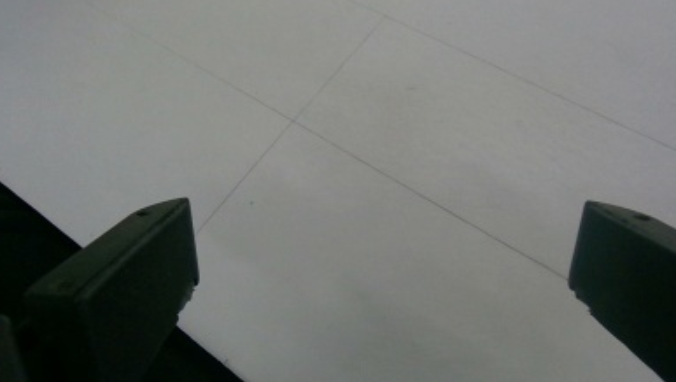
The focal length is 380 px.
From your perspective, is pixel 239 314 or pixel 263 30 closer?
pixel 239 314

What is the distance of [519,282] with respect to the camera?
0.17 meters

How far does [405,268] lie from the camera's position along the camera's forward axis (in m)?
0.17

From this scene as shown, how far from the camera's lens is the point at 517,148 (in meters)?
0.19

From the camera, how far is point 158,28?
234mm

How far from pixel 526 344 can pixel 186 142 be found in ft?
0.61

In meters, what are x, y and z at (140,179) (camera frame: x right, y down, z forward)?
(-0.099, -0.006, 0.192)

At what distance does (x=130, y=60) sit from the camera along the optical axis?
0.22 m

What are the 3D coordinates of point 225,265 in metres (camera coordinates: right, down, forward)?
(-0.051, 0.034, 0.173)

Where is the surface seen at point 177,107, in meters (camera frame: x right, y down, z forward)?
(-0.087, -0.046, 0.210)

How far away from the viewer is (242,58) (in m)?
0.22

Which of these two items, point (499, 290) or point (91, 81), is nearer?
point (499, 290)

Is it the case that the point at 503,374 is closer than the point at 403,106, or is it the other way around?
the point at 503,374

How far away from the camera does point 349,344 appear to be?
158 mm

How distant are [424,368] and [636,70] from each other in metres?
0.20

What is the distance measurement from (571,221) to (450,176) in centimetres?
5.9

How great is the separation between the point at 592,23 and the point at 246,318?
0.26m

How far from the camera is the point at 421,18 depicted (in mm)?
231

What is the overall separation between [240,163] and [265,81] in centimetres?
5.3

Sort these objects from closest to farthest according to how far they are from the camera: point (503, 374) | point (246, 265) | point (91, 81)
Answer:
point (503, 374)
point (246, 265)
point (91, 81)

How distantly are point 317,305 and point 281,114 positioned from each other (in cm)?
10.2

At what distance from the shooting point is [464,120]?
200mm

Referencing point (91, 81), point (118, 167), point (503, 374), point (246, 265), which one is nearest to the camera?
point (503, 374)
